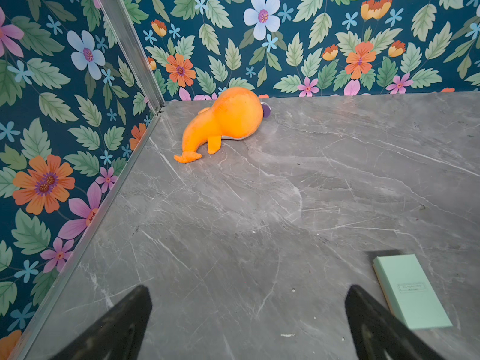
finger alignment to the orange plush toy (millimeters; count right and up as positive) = (-42, +2)
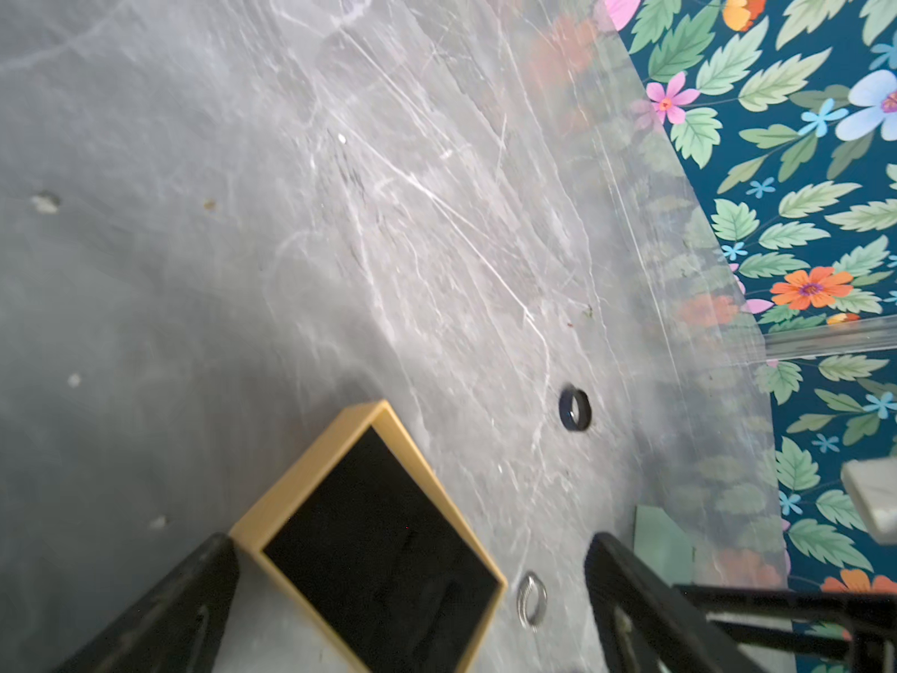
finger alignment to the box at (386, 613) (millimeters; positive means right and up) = (-8, -16)
